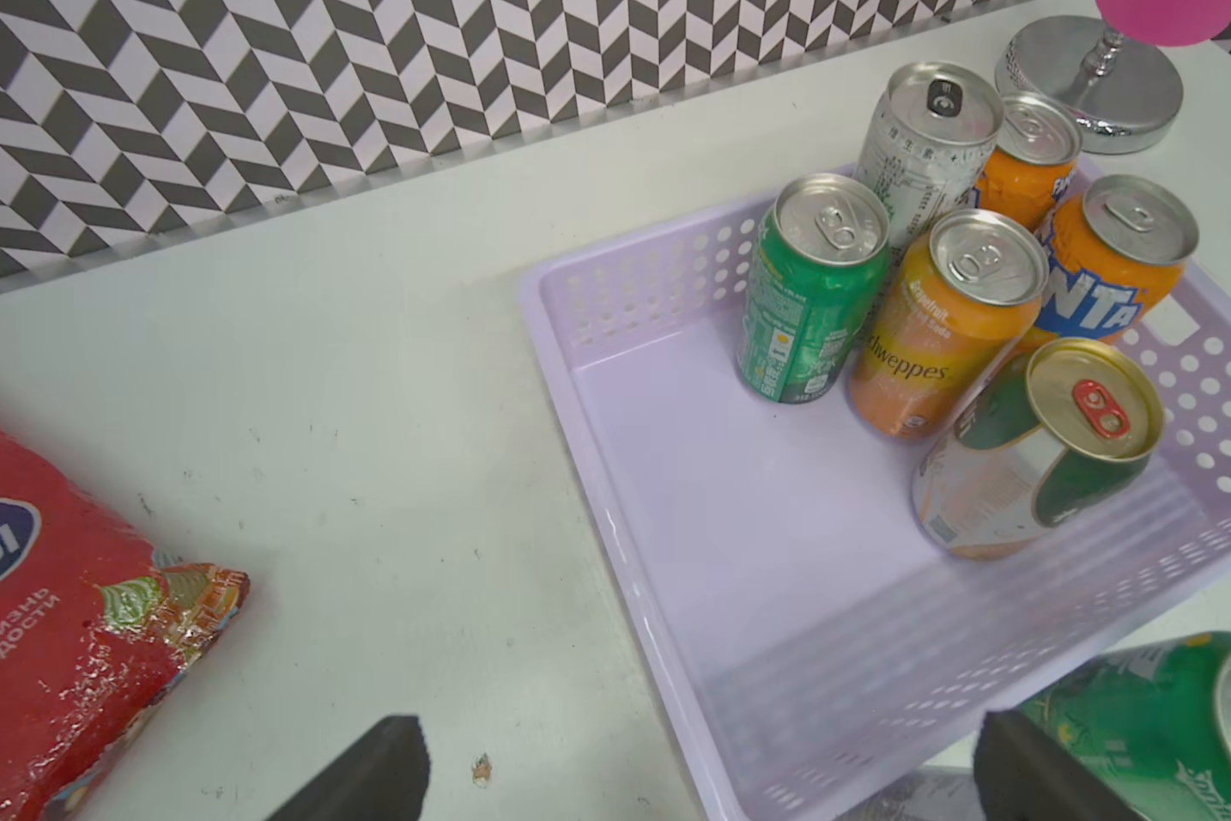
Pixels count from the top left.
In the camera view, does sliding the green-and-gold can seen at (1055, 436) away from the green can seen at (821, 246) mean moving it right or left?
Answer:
right
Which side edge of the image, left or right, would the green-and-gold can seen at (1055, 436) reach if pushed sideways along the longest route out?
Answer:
left
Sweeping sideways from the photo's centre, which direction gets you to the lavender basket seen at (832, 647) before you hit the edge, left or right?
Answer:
right
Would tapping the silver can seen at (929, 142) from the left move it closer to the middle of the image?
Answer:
no
